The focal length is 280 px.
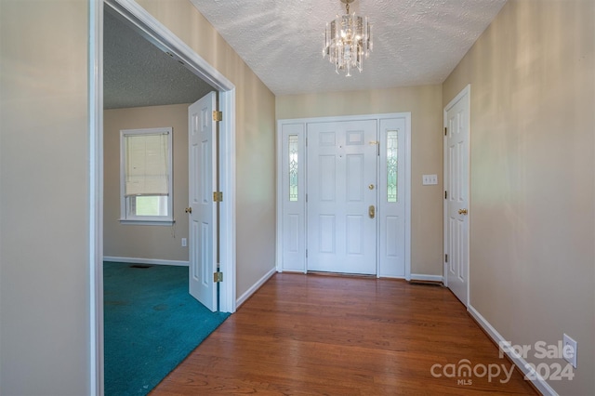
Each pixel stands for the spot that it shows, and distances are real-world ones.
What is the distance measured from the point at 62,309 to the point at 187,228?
3.15 m

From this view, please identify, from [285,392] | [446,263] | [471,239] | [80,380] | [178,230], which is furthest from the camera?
[178,230]

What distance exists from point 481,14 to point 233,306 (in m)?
3.10

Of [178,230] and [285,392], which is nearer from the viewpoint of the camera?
[285,392]

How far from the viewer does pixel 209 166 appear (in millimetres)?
2590

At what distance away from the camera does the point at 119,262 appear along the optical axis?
169 inches

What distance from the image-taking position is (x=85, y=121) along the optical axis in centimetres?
120

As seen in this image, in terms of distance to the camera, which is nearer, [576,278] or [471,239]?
[576,278]

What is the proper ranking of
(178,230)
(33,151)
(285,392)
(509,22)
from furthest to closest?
(178,230) > (509,22) > (285,392) > (33,151)

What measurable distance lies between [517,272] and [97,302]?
2.38 metres

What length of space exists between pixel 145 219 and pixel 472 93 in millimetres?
4484

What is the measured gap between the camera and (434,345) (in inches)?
79.4

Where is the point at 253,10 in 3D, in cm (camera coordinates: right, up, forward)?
(-32, 136, 202)

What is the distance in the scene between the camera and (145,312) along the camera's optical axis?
2.53m

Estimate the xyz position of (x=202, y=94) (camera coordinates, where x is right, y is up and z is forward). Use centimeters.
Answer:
(-129, 140, 376)

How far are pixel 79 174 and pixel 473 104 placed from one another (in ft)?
9.46

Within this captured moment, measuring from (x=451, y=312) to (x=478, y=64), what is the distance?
220cm

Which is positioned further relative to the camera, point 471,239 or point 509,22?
point 471,239

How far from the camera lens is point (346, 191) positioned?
3625 millimetres

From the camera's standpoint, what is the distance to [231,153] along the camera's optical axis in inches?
100

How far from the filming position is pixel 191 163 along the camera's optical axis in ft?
9.42

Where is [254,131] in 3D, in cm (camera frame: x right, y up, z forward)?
(-48, 74, 308)

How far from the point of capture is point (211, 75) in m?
2.22
